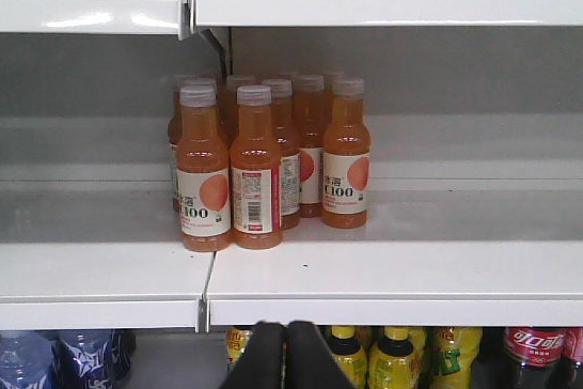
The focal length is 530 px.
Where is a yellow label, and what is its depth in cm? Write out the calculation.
Pixel: (455, 343)
Opposite edges: (431, 368), (470, 372)
Size in the image = √((470 - 431)² + (372 - 368)²) = 39 px
Physical size ≈ 5.6 cm
Distance from the camera = focal length · physical size / size in the image = 530 · 5.6 / 39 = 76.1 cm
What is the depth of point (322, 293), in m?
0.57
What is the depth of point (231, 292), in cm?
57.5
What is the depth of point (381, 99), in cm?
83.0
